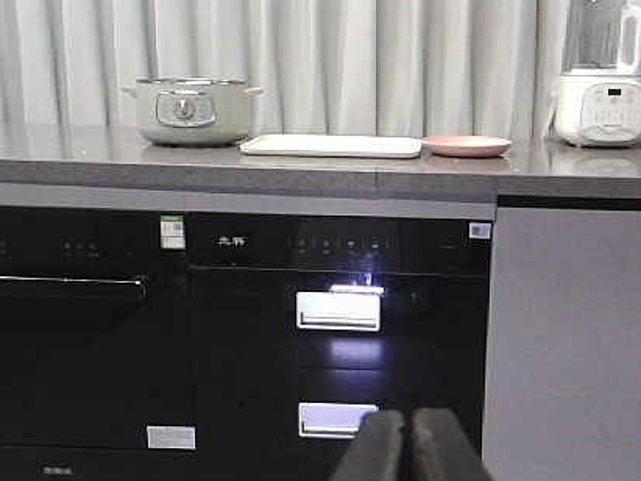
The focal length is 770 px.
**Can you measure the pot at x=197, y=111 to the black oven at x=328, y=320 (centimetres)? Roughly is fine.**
53 centimetres.

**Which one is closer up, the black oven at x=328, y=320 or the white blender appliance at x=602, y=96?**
The black oven.

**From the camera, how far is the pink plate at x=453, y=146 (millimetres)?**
1626 millimetres.

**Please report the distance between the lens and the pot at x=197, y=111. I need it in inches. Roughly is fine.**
65 inches.

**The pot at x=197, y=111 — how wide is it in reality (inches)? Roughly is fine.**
5 inches.

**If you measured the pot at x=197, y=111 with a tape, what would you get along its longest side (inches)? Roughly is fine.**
9 inches.

